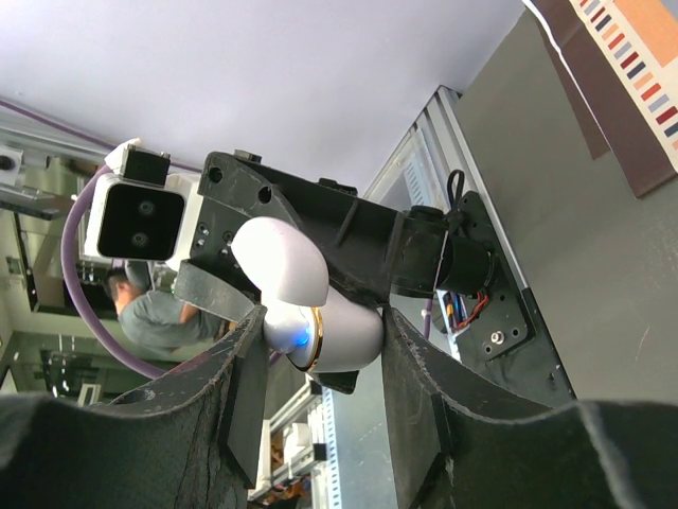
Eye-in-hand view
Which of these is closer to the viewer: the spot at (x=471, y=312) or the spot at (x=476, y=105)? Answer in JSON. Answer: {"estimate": "spot at (x=471, y=312)"}
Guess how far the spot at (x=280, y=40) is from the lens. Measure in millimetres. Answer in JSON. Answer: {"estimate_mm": 547}
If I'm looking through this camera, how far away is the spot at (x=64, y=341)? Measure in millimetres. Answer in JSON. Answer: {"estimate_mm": 4148}
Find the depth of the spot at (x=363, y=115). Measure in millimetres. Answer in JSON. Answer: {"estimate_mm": 658}
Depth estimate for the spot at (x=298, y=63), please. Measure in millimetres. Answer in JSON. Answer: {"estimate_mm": 576}
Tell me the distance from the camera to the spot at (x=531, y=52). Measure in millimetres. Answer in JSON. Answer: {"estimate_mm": 468}
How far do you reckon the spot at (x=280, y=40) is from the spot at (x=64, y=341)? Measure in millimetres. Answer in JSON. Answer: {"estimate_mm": 4641}
